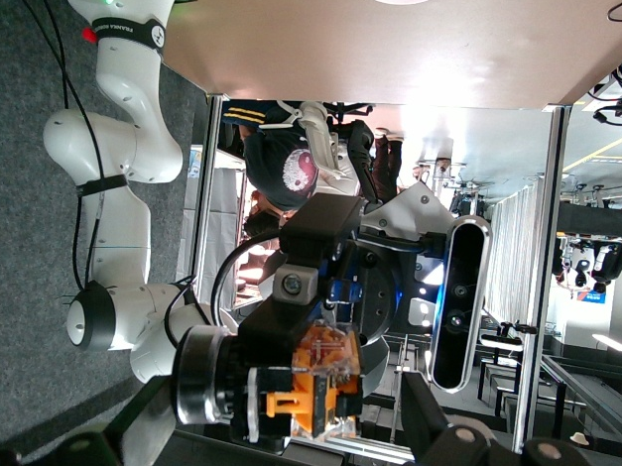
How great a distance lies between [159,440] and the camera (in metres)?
0.134

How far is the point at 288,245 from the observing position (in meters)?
0.197

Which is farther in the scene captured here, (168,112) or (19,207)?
(168,112)

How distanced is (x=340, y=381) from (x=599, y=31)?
998 mm

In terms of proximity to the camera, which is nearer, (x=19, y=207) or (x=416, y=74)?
(x=19, y=207)

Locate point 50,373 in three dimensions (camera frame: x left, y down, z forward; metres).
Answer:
(0.655, 0.352, 0.957)

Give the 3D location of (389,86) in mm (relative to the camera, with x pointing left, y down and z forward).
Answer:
(-241, -450, 1181)

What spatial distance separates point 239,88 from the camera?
1.315 metres

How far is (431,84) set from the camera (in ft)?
3.731

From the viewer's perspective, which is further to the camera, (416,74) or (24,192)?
(416,74)

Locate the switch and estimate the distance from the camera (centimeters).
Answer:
(315, 392), 14.2 centimeters

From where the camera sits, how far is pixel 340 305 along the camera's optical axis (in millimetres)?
234

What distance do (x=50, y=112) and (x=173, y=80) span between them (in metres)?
0.491

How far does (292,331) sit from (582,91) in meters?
1.303

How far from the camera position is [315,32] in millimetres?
905

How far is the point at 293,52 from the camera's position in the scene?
1.017 metres

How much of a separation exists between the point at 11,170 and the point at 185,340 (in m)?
0.887

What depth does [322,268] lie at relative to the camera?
0.624 feet
